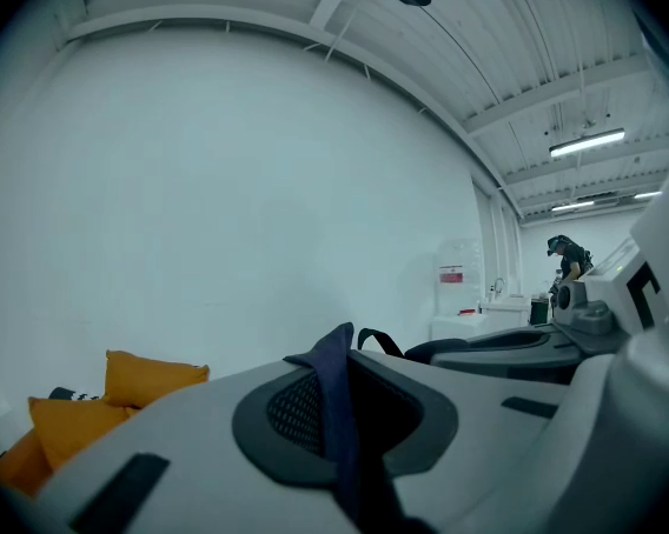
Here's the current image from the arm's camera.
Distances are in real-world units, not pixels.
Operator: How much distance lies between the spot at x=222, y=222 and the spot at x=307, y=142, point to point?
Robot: roughly 557 millimeters
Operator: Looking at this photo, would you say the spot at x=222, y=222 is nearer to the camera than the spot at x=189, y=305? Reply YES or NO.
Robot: NO
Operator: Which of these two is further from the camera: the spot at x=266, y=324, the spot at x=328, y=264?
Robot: The spot at x=328, y=264 sits farther back.
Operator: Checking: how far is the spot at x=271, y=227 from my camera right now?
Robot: That's 643 millimeters.
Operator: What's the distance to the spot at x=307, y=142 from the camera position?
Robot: It's 753 millimeters away.
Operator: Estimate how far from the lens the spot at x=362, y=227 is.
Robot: Its depth is about 856 millimeters.
